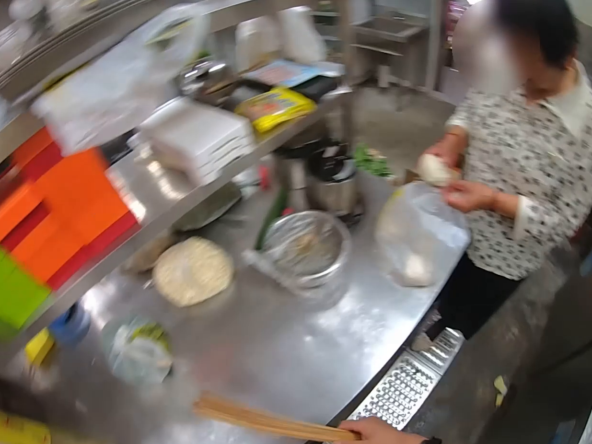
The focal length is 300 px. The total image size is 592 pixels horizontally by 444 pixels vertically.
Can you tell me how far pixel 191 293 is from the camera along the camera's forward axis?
25.68 inches

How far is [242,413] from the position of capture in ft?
1.300

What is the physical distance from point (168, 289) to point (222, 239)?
0.214 metres

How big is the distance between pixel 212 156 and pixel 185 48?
9.40 inches

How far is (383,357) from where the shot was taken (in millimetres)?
591

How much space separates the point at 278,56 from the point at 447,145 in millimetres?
556

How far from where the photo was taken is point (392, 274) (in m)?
0.693

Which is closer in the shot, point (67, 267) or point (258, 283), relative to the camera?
point (67, 267)

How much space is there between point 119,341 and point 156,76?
56.5 centimetres

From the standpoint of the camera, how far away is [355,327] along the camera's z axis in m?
0.631

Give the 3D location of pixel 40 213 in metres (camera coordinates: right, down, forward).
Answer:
(-0.390, -0.012, 0.328)

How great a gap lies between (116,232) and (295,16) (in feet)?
2.484

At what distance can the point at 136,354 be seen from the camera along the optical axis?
521 mm

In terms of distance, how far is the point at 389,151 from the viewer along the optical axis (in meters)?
2.076

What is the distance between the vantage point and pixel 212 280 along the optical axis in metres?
0.674

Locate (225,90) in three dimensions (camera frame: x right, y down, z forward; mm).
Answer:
(-173, -334, 681)

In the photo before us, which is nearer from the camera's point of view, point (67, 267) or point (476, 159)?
point (67, 267)

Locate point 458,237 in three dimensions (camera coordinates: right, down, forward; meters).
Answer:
(0.370, 0.037, 0.596)

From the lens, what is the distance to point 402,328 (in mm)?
624

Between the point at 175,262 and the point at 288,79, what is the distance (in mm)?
553
